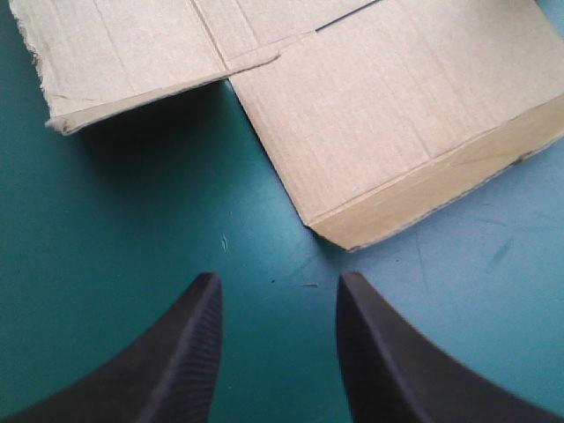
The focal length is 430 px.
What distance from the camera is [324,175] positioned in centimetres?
23.5

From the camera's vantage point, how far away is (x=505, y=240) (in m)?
0.220

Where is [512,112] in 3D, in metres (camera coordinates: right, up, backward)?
(0.125, 0.041, -0.235)

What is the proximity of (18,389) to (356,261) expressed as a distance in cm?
18.5

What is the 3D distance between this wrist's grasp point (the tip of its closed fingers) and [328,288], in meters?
0.106

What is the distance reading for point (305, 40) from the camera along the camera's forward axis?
255 mm

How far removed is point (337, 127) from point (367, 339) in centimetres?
17.0

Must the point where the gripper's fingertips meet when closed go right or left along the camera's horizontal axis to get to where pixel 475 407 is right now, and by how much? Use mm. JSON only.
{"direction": "right", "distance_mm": 25}

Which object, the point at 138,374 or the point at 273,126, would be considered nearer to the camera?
the point at 138,374

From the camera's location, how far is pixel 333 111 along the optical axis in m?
0.243

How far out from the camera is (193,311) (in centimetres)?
9.5

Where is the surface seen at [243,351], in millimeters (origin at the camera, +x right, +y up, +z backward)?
(-17, -80, -218)

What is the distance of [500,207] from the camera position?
0.734 ft

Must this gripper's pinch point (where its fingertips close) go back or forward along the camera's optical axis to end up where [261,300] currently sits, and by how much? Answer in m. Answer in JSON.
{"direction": "forward", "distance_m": 0.103}

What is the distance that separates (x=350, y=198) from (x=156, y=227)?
0.106 meters

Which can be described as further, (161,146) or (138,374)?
(161,146)

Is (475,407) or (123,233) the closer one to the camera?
(475,407)

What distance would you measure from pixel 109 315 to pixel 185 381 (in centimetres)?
17.3

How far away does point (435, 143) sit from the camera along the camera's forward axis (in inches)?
9.22

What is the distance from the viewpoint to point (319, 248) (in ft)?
0.743

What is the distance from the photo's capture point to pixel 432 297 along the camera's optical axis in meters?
0.216

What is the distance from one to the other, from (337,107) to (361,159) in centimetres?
3.2

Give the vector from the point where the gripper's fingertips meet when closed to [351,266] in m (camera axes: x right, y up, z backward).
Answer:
(0.036, -0.008, -0.103)

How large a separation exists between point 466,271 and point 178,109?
0.583ft

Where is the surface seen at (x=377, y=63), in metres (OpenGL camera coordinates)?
(0.056, 0.072, -0.248)
